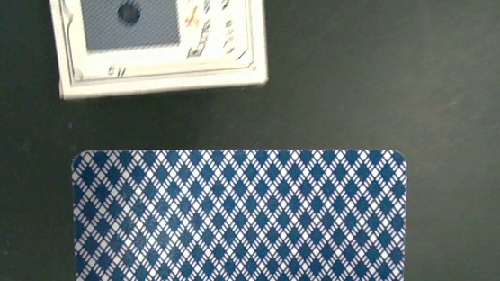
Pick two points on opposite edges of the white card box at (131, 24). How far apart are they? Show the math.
Real span ≈ 8.8 cm
Edge pixels: (54, 29), (264, 16)
Span in the image = sqrt((264 - 54)^2 + (29 - 16)^2) = 210 px
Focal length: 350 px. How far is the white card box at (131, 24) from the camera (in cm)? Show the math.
Depth = focal length * real span / span in the image = 350 * 8.8 / 210 = 14.7 cm
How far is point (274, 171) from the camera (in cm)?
6.7
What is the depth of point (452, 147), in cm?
17.2
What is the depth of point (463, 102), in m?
0.17
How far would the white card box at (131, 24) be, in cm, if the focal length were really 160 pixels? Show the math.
Depth = focal length * real span / span in the image = 160 * 8.8 / 210 = 6.7 cm
